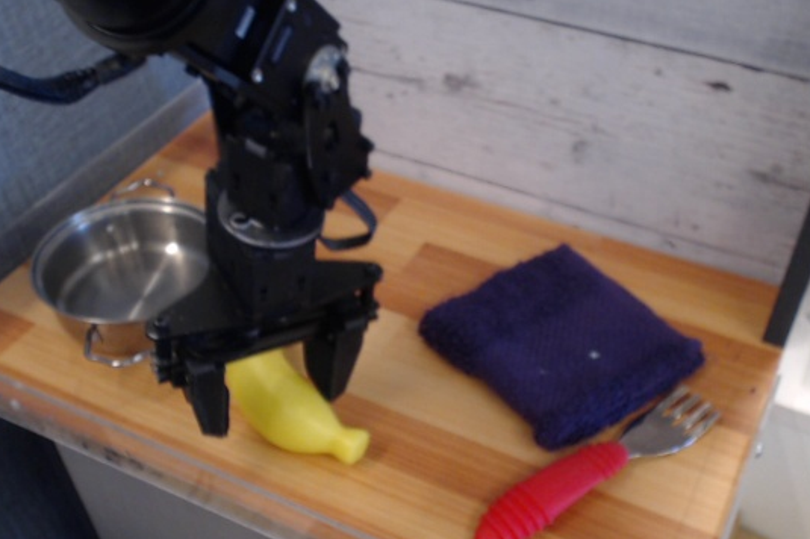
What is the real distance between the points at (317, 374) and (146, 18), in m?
0.24
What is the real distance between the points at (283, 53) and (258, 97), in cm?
1.5
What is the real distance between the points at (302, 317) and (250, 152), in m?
0.10
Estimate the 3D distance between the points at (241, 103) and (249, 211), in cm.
3.9
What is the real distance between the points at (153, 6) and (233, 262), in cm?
15.2
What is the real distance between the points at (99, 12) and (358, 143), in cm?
12.5
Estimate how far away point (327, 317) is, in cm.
40.1
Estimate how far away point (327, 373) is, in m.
0.42
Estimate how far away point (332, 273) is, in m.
0.39
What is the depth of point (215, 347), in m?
0.38
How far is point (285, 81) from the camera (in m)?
0.28
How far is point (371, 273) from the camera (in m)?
0.40
